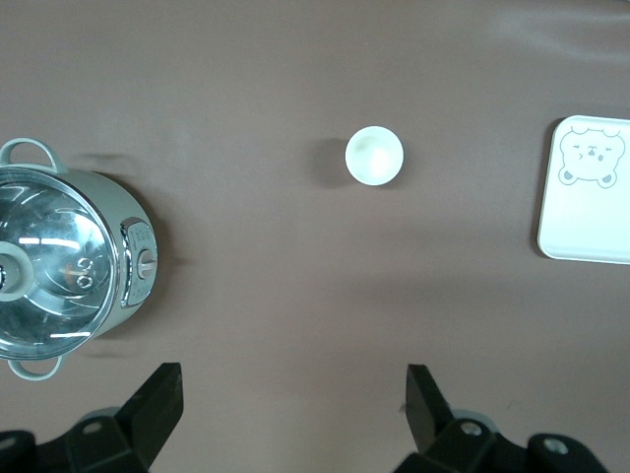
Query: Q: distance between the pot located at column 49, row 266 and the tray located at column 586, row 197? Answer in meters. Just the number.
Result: 0.821
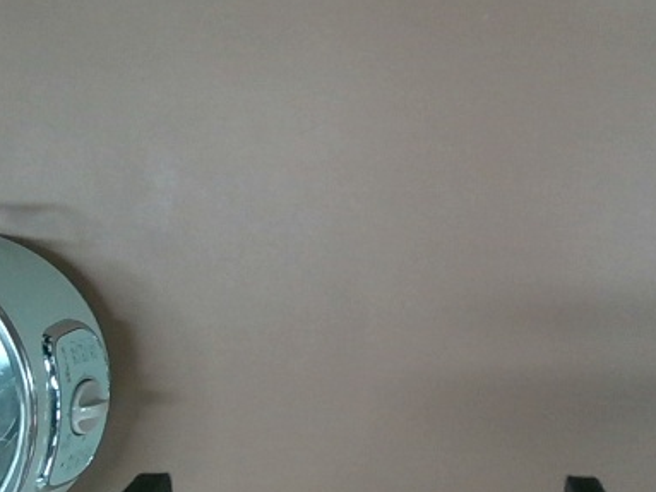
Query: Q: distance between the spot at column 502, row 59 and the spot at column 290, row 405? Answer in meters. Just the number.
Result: 0.354
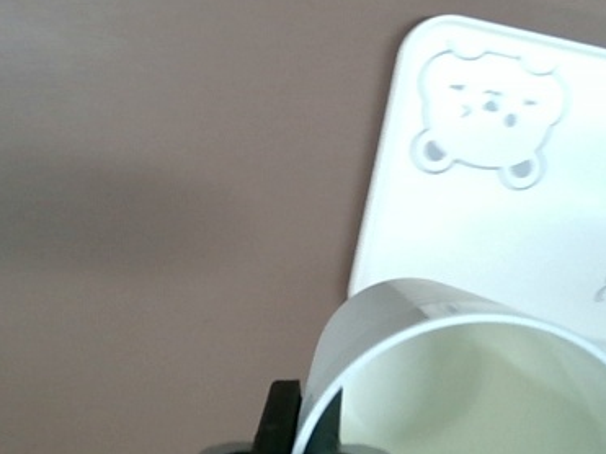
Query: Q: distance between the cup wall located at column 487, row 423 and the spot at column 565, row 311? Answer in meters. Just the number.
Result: 0.283
